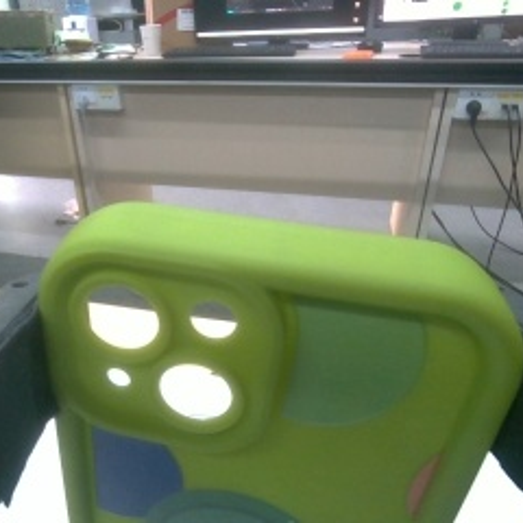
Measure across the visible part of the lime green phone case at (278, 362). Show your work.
True span ≈ 7.7 cm
Edge pixels: (51, 362), (521, 362)
Span in pixels = 521 - 51 = 470 px
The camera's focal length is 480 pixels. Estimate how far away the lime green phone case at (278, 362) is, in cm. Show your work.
Depth = focal length · true span / span in pixels = 480 · 7.7 / 470 = 7.9 cm
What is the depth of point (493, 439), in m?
0.077
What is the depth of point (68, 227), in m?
2.179
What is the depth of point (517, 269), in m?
1.709
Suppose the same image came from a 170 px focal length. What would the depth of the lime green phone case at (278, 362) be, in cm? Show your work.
Depth = focal length · true span / span in pixels = 170 · 7.7 / 470 = 2.8 cm
